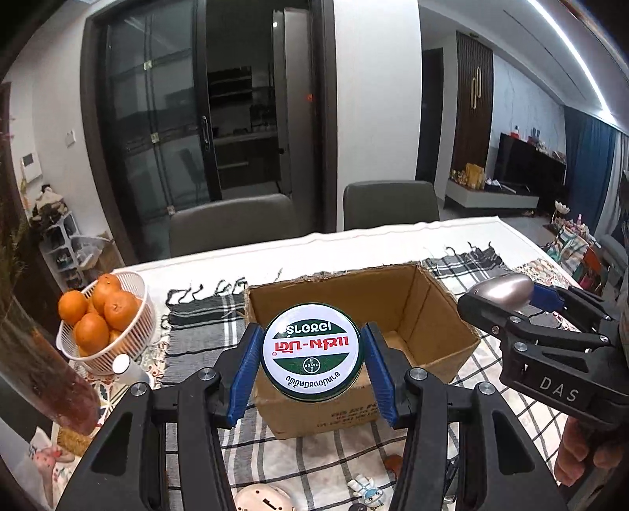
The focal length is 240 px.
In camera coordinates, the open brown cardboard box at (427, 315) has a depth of 306 millimetres.
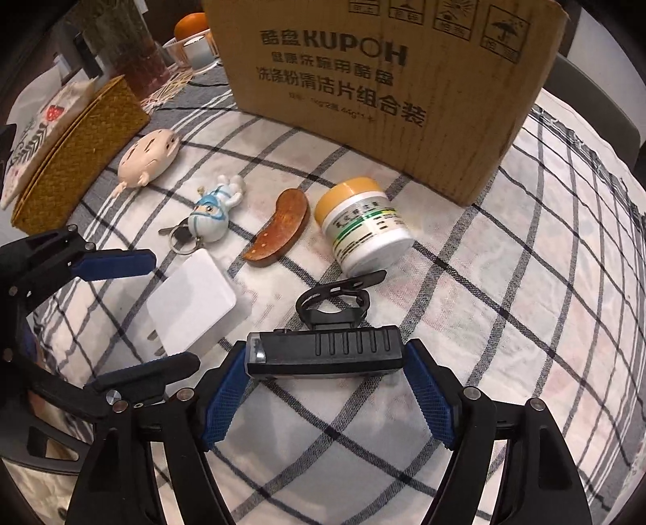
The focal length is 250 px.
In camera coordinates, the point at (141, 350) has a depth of 135 millimetres.
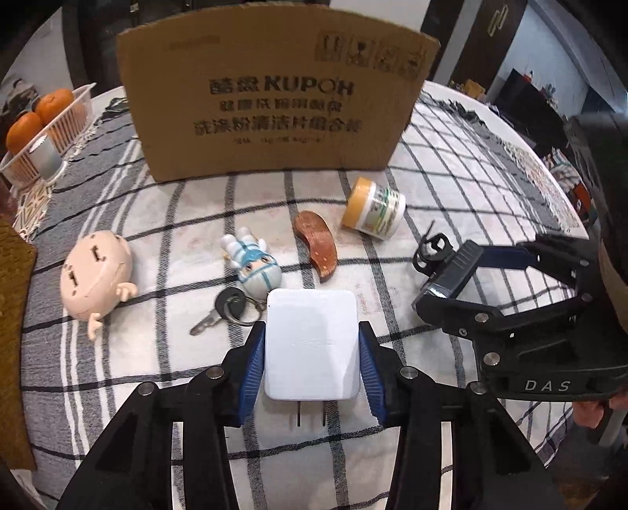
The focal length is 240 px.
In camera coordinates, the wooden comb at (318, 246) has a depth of 169 millimetres.
